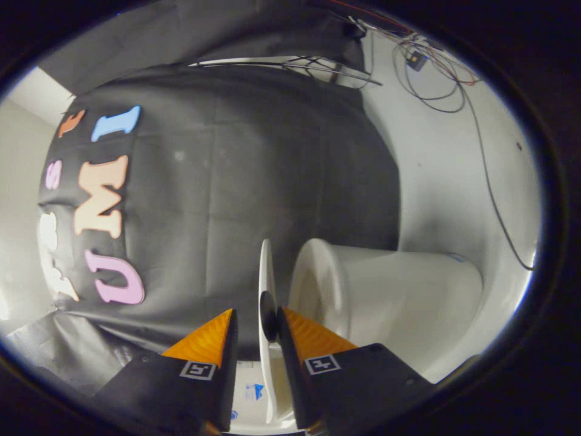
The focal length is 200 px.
So how far away from us is the black cloth wall at pixel (240, 181) in this picture?
a) 105 cm
b) 58 cm
c) 33 cm
d) 187 cm

b) 58 cm

I want to know how far pixel (99, 251) is from the camera.
a) 55 cm
b) 37 cm

a) 55 cm

How long would a straight line from pixel (306, 157) to pixel (151, 303) be?
a) 60 cm
b) 91 cm

b) 91 cm

Find the depth of pixel (183, 332).
a) 33 cm
b) 119 cm
c) 225 cm
d) 63 cm

d) 63 cm

Need depth of pixel (151, 303) from the camera.
a) 60 cm
b) 93 cm

a) 60 cm

For this image, determine the depth of pixel (236, 100).
a) 26 cm
b) 112 cm
c) 54 cm
d) 13 cm

c) 54 cm

Tell me the distance between the camera and pixel (186, 301).
a) 62 cm
b) 119 cm

a) 62 cm

